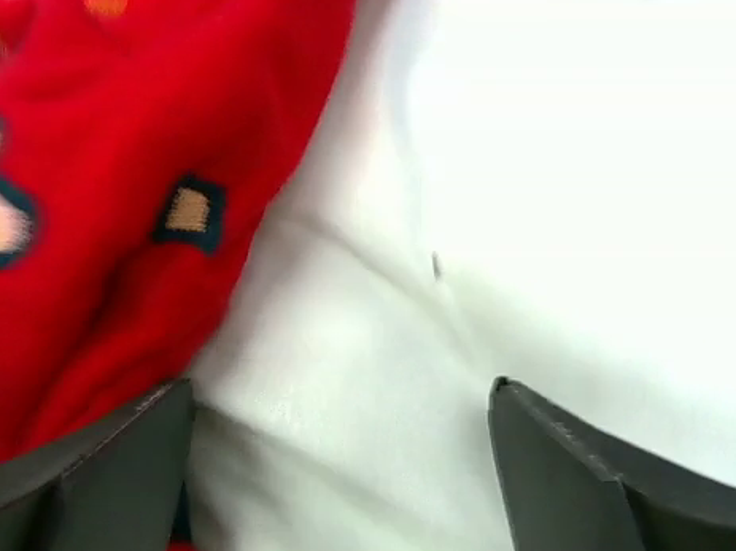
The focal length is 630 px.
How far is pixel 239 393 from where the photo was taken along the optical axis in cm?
16.0

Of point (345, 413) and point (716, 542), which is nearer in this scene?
point (716, 542)

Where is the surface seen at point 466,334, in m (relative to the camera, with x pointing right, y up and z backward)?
(0.024, -0.015, -0.156)

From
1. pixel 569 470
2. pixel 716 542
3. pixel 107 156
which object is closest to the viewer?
pixel 716 542

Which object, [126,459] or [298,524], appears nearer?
[126,459]

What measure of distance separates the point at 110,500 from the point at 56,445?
0.042 ft

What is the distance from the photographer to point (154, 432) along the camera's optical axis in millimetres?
118

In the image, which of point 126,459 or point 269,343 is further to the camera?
point 269,343

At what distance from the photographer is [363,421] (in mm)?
150

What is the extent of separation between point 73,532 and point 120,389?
0.222ft

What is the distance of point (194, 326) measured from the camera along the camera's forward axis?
15.4 cm

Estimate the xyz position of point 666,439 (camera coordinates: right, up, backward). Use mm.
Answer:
(67, -37, -141)

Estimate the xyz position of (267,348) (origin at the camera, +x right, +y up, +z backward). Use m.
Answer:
(-0.026, -0.019, -0.163)

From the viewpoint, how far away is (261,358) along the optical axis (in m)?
0.162

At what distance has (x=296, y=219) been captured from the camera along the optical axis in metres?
0.180

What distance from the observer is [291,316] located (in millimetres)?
166

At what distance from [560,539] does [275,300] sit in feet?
0.315

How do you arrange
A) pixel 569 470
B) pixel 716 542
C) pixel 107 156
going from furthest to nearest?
pixel 107 156 → pixel 569 470 → pixel 716 542

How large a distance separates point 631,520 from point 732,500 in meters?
0.012

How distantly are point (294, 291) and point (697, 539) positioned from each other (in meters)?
0.122

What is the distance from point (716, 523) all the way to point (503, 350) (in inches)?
3.64

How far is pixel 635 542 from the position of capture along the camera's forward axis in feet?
0.245

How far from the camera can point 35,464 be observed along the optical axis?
0.088 m
